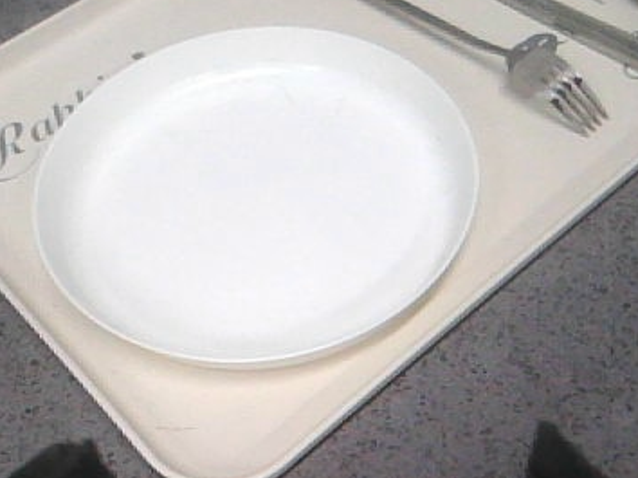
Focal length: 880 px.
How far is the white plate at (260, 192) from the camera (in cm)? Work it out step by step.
Physical size ≈ 18.0 cm
Edge pixels: (36, 196), (476, 196)
Size in the image = 476 - 36 = 440 px
Depth = focal length × physical size / size in the image = 880 × 18.0 / 440 = 36.0 cm
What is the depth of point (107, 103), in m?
0.40
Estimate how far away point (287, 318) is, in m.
0.34
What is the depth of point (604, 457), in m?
0.31
